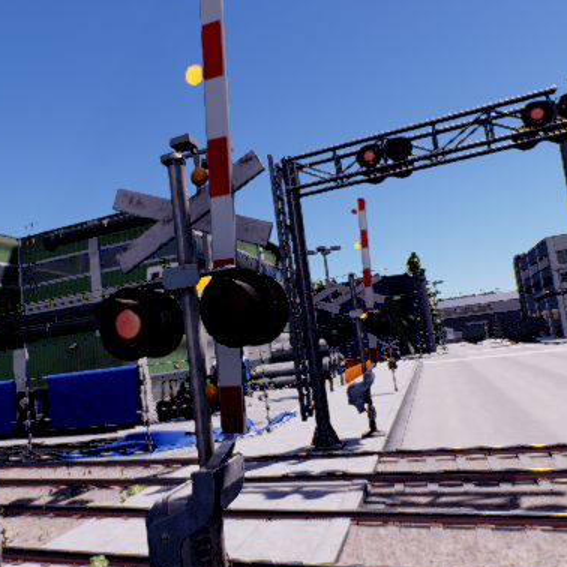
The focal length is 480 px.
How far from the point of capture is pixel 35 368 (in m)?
27.9

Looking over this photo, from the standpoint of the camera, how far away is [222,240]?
4.86 m

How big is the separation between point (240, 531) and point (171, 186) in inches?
239

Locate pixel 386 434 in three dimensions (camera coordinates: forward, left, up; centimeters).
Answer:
(1506, -312, -470)

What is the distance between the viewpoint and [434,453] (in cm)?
1212

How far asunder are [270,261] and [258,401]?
975 inches

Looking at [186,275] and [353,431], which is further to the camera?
[353,431]

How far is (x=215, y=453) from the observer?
181 inches

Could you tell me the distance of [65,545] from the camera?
8111mm

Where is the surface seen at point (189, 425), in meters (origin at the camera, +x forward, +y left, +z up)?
(23.17, 4.70, -7.03)

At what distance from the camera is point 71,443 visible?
2061cm

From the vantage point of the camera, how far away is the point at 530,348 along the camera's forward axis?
5838 cm

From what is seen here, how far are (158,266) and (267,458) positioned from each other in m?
24.6

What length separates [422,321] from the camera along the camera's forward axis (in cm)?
7475

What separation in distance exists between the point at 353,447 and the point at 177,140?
1058 cm

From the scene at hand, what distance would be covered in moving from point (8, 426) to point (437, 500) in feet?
52.7

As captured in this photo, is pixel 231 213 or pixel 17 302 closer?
pixel 231 213

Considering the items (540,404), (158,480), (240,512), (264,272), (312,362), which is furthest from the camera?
(264,272)

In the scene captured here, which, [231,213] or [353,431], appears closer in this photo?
[231,213]

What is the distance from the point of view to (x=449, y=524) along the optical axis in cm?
773

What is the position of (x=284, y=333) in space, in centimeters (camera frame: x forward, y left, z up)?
(5428, 13, -576)

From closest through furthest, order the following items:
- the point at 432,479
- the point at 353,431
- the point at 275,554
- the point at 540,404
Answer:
the point at 275,554, the point at 432,479, the point at 353,431, the point at 540,404

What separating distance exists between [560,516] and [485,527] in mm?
1064
